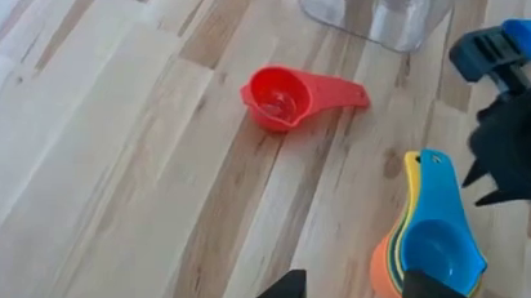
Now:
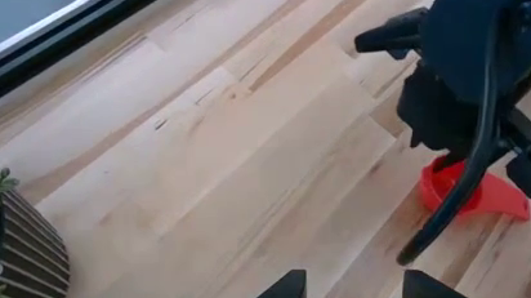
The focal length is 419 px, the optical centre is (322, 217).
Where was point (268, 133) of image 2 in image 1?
[73, 107]
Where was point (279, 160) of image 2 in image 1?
[94, 130]
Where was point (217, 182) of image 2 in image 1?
[31, 174]
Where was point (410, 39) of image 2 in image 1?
out of view
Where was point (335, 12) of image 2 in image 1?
out of view
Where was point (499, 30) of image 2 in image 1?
moved
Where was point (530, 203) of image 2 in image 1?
[366, 89]
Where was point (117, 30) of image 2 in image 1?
out of view
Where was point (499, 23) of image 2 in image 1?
moved
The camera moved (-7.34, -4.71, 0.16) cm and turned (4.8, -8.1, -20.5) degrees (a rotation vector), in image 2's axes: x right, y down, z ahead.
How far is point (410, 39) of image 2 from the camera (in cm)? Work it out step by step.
Same point in image 1: out of view, so can't triangulate
Depth ≈ 32.0 cm
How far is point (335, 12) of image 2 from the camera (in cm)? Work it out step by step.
Same point in image 1: out of view, so can't triangulate
Depth ≈ 46.8 cm
